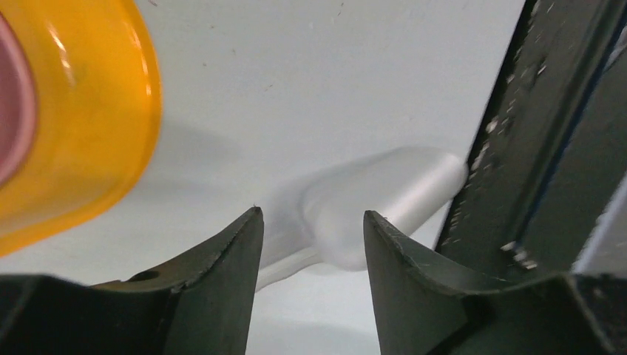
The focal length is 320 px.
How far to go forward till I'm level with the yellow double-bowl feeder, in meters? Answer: 0.060
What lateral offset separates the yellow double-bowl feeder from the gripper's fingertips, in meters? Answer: left: 0.119
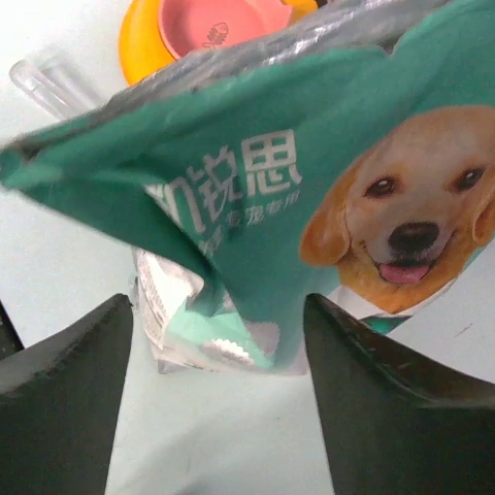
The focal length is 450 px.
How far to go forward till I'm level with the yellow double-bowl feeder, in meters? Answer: 0.356
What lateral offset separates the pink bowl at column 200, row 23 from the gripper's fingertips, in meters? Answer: left: 0.018
